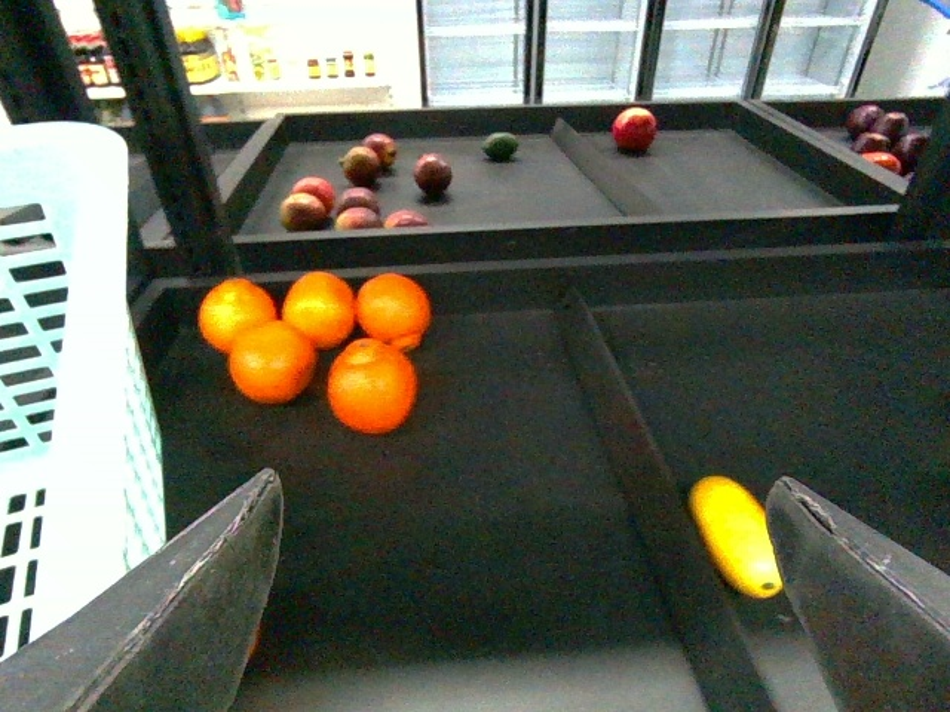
To get my fingers lined up with the basket @ (x=80, y=445), which way and how far do I move sideways?
=> 0.127 meters to the left
Given the gripper's current pointing direction, how far ahead of the fingertips is the basket @ (x=80, y=445)?
=> ~0.064 meters
